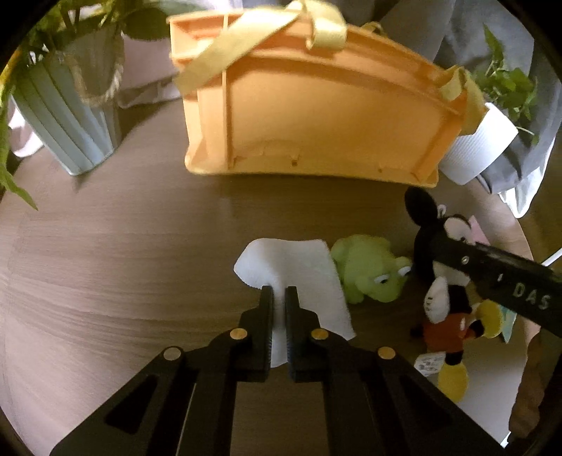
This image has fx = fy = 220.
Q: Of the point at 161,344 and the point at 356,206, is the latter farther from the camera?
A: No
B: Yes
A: B
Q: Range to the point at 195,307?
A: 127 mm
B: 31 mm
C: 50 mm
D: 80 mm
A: A
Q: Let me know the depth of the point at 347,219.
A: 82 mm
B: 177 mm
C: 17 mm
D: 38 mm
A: B
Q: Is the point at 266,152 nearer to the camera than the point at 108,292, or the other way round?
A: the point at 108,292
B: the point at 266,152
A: A
